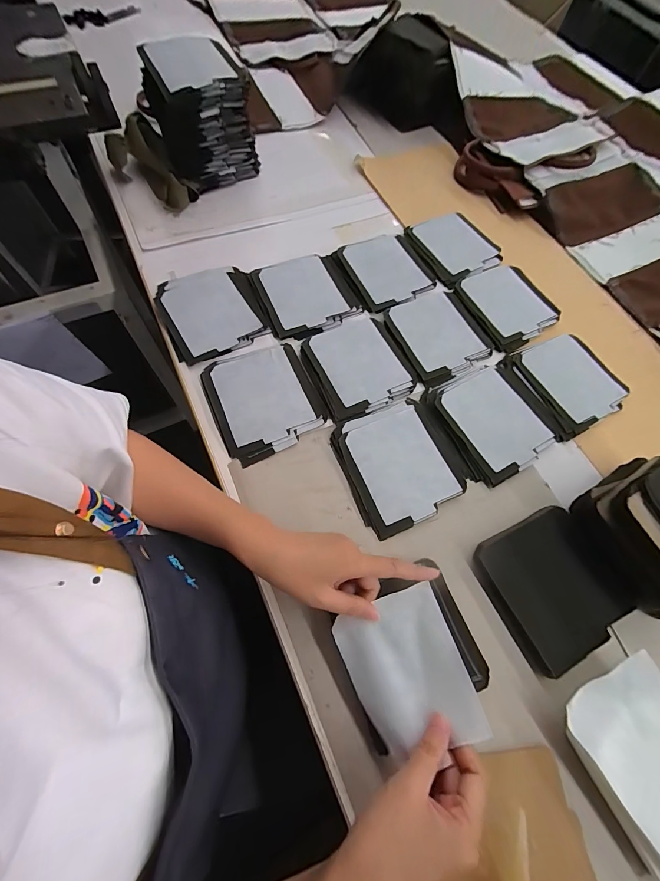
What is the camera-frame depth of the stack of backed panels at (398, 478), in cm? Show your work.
Edge pixels: (377, 411), (425, 520)
Real size parallel to the image plane ≈ 15.1 cm
Size in pixels = √((425 − 377)² + (520 − 411)²) = 119 px
Focal length ≈ 350 px
Distance = focal length × real size / size in pixels = 350 × 15.1 / 119 = 44.4 cm
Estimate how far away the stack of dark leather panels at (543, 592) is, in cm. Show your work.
Edge pixels: (508, 528), (592, 652)
Real size parallel to the image plane ≈ 16.8 cm
Size in pixels = √((592 − 508)² + (652 − 528)²) = 150 px
Distance = focal length × real size / size in pixels = 350 × 16.8 / 150 = 39.2 cm
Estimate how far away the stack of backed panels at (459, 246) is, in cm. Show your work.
Edge pixels: (405, 230), (501, 260)
Real size parallel to the image plane ≈ 17.7 cm
Size in pixels = √((501 − 405)² + (260 − 230)²) = 101 px
Distance = focal length × real size / size in pixels = 350 × 17.7 / 101 = 61.3 cm
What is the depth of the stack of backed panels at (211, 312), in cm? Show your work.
Edge pixels: (168, 332), (253, 295)
Real size parallel to the image plane ≈ 13.6 cm
Size in pixels = √((253 − 168)² + (332 − 295)²) = 93 px
Distance = focal length × real size / size in pixels = 350 × 13.6 / 93 = 51.2 cm
